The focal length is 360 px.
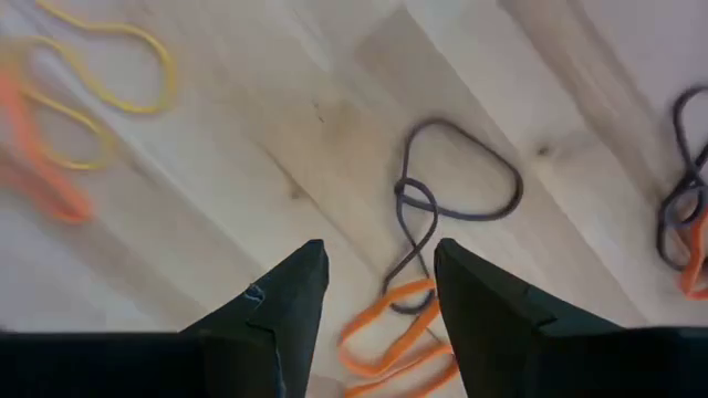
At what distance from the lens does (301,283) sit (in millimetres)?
75

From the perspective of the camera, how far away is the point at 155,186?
177mm

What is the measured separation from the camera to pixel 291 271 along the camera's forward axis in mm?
81

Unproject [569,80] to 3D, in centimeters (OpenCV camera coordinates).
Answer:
(9.6, -5.1, 15.9)

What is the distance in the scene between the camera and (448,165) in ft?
0.56

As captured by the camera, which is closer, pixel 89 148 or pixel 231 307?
pixel 231 307

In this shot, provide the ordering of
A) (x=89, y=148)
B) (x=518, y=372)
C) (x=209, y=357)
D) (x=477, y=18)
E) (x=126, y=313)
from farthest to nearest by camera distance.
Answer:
(x=126, y=313), (x=89, y=148), (x=477, y=18), (x=518, y=372), (x=209, y=357)

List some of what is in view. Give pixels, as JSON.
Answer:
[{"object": "orange band", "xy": [387, 332]}, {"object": "dark brown band", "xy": [454, 192]}, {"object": "yellow band", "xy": [100, 66]}]

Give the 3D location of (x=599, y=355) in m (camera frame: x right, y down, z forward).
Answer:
(0.033, 0.021, 0.047)

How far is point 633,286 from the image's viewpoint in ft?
0.62

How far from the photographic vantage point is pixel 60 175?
0.578 feet

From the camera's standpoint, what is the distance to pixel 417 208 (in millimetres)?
178

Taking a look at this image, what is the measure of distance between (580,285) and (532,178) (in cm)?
6.8

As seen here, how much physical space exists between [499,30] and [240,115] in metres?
0.12

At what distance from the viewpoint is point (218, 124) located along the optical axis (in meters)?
0.17

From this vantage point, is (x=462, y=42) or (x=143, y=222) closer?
(x=462, y=42)

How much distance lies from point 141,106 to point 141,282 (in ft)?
0.31

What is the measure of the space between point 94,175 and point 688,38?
27.8cm
